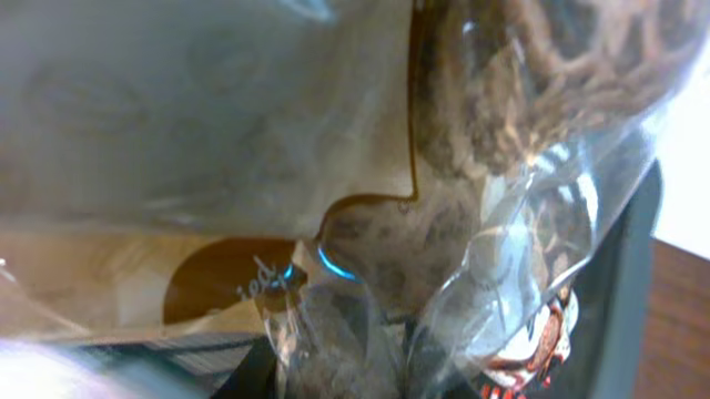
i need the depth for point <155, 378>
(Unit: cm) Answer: 20.7 cm
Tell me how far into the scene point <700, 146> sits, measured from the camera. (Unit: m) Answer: 0.345 m
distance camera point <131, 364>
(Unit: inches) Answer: 8.3 in
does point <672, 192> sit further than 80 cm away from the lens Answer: nope
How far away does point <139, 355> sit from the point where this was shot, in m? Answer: 0.218 m
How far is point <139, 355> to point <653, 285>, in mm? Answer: 579 mm
